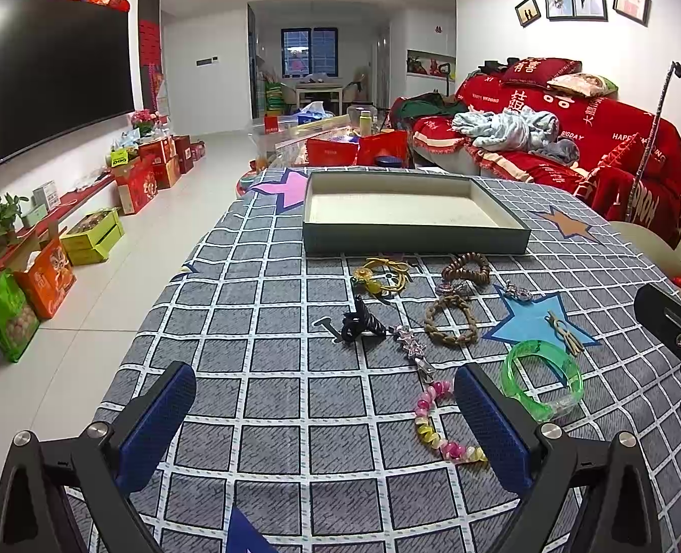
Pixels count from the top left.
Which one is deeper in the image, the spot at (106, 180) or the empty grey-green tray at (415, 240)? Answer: spot at (106, 180)
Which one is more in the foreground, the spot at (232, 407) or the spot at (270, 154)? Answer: spot at (232, 407)
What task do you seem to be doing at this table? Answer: Probably putting jewelry into the tray
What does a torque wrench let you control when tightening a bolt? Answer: The amount of torque applied
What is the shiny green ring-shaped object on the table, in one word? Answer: Bangle
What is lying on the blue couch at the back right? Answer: The couch is red; rumpled pale fabric lies on it.
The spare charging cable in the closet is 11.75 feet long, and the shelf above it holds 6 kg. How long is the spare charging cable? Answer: 11.75 feet
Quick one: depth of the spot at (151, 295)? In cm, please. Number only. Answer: 114.8
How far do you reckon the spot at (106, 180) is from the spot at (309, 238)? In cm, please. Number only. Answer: 211.1
